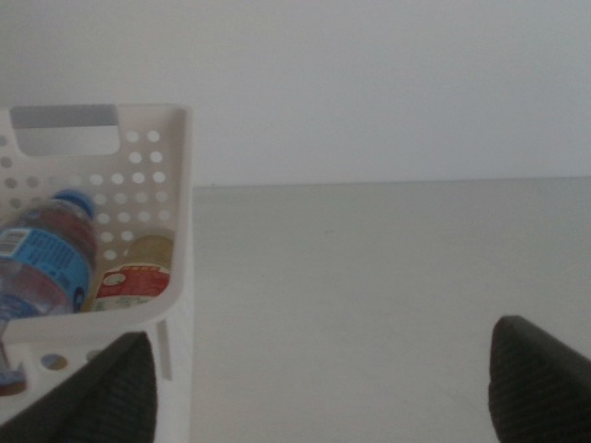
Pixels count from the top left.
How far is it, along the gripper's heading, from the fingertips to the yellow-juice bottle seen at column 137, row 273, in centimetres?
23.3cm

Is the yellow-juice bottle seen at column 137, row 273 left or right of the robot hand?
Left

